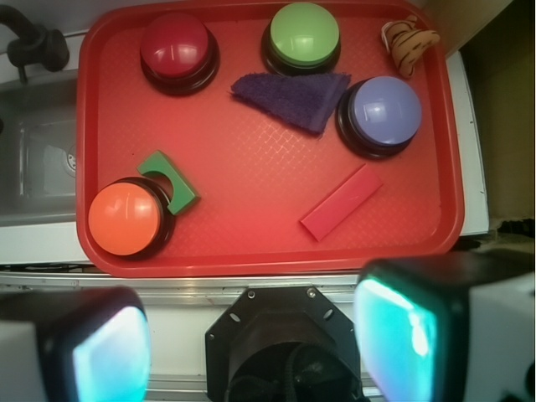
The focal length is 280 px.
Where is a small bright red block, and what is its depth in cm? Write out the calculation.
Pixel: (341, 202)
Edge pixels: (309, 231), (375, 173)
Size in the image = sqrt((375 - 309)^2 + (231 - 173)^2) = 88 px
True size ≈ 9.4 cm
Depth = focal length * true size / size in the image = 280 * 9.4 / 88 = 29.9 cm
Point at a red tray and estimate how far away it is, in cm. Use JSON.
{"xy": [251, 251], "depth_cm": 29.8}
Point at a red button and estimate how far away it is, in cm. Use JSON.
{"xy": [175, 48], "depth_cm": 27.7}
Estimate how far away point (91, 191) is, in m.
0.297
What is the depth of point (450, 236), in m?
0.286
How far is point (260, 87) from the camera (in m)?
0.292
